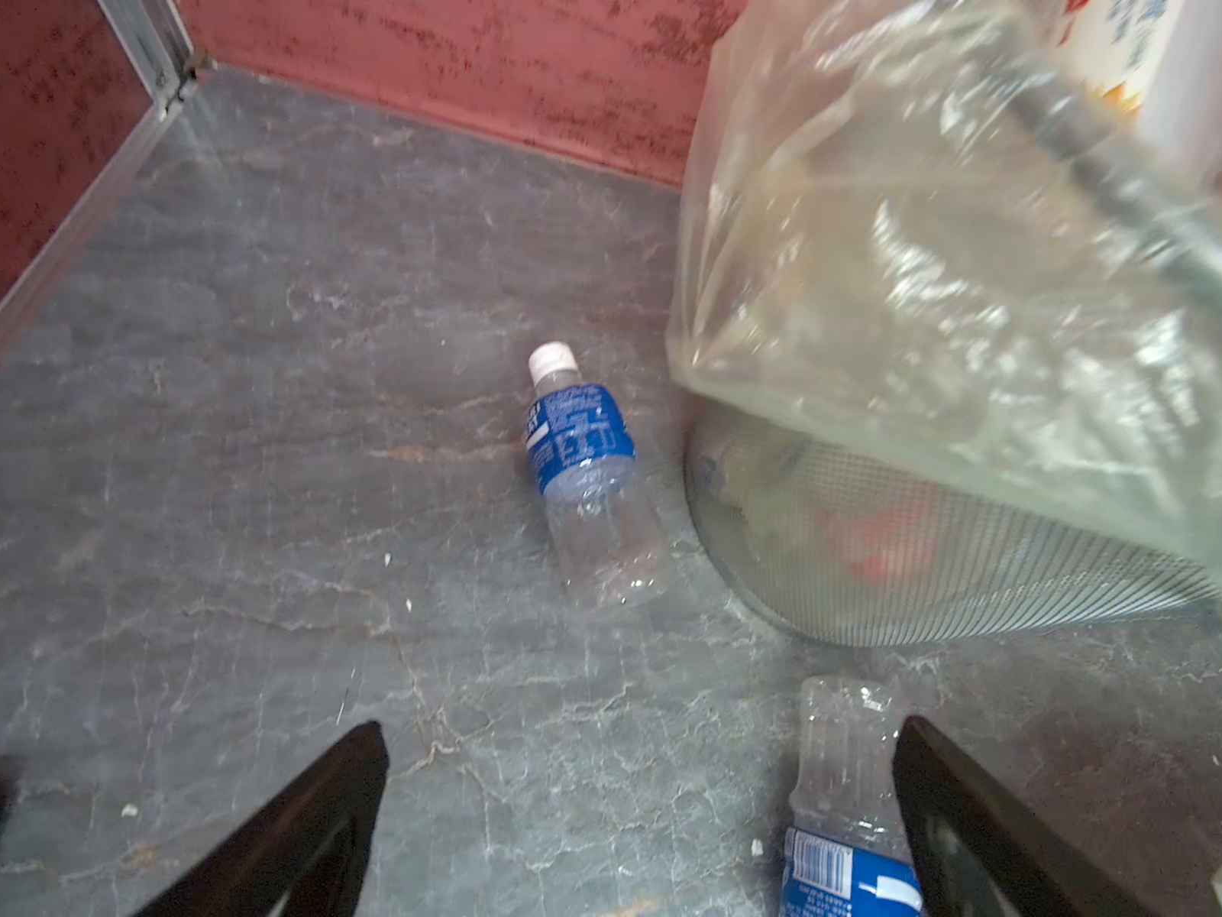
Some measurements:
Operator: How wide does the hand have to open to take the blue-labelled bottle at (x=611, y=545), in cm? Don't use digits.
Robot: Six centimetres.
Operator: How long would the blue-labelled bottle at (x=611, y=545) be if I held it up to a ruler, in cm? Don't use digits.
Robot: Seventeen centimetres.
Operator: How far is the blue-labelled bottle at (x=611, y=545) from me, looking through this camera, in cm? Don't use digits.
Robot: Thirty-four centimetres.
